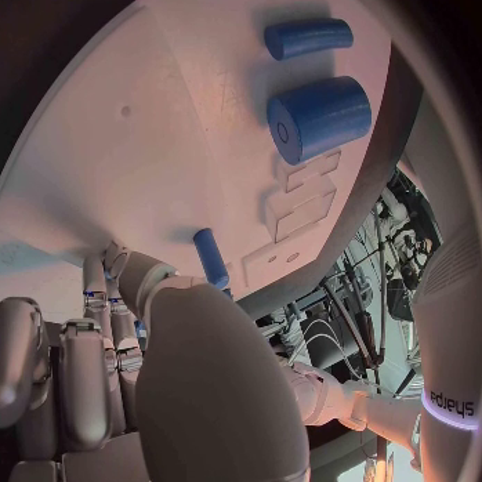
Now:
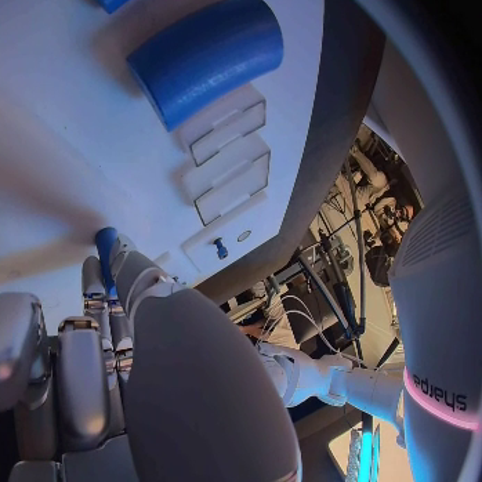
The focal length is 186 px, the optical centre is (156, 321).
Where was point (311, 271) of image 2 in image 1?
[336, 298]
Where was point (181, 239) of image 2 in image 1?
[245, 253]
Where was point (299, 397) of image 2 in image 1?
[324, 417]
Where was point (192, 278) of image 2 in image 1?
[239, 291]
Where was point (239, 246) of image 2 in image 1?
[286, 266]
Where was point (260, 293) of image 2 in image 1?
[279, 318]
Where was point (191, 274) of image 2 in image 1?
[240, 287]
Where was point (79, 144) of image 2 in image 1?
[211, 146]
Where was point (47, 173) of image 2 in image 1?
[176, 161]
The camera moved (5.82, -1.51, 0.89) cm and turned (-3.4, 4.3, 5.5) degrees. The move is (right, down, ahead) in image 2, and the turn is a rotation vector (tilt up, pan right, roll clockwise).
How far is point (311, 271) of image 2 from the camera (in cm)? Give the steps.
Match in image 1: (336, 298)
Lens distortion: too large to triangulate
Depth by eye ≈ 54.3 cm
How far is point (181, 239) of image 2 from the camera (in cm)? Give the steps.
Match in image 1: (245, 253)
Lens distortion: too large to triangulate
Depth by eye ≈ 19.8 cm
